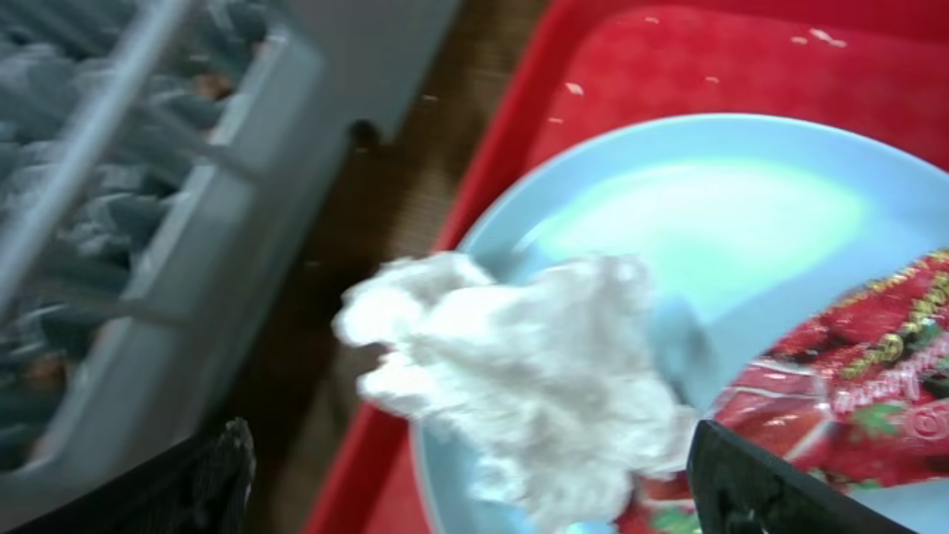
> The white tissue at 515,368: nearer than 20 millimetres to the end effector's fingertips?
No
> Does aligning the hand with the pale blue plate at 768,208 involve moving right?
Yes
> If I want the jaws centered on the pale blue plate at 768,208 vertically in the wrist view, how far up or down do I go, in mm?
21 up
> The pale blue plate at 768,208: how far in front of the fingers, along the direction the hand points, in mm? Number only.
85
